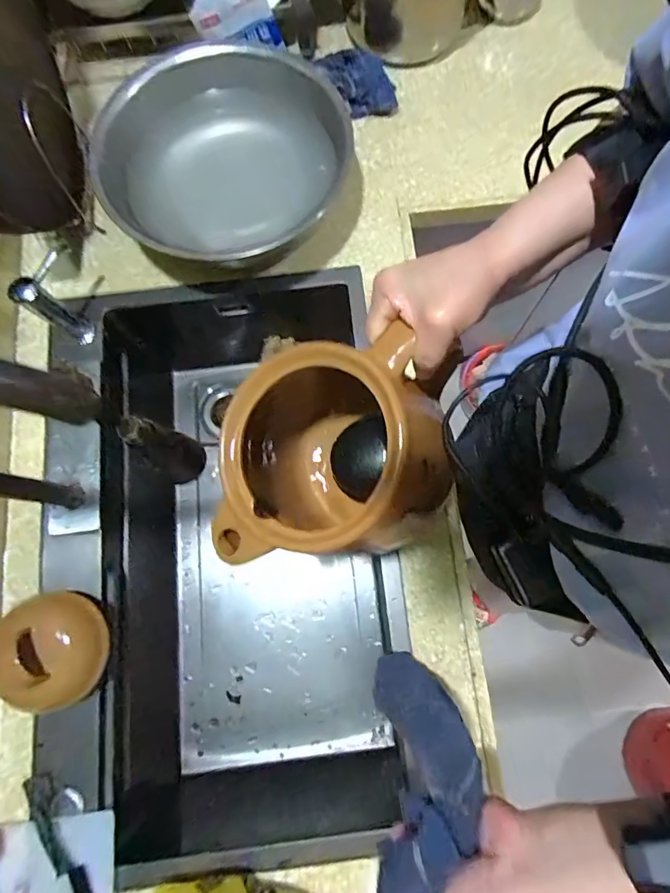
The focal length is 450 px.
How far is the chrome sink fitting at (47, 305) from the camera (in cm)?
59.5
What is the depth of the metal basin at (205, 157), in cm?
64.5
